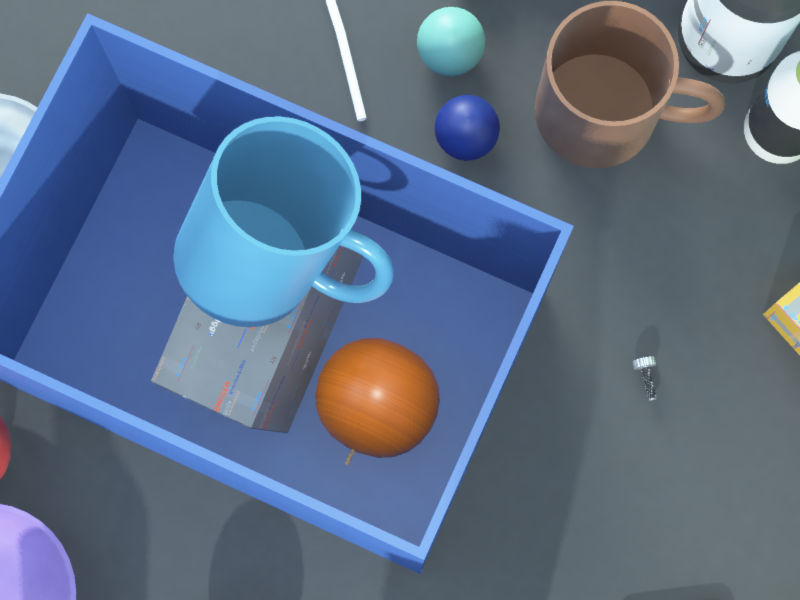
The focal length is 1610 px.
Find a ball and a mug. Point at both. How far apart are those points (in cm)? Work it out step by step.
Ball: pixel (467, 127), depth ≈ 103.6 cm
Mug: pixel (281, 209), depth ≈ 95.4 cm
Offset in the image plane ≈ 12.7 cm
Depth offset = 103.6 - 95.4 = 8.2 cm
Straight-line distance = √(offset in the image plane² + depth offset²) = √(12.7² + 8.2²) = 15.1 cm
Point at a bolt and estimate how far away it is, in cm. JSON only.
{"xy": [646, 374], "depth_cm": 103.5}
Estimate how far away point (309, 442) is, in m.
1.03
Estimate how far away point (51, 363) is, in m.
1.04
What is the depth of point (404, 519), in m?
1.02
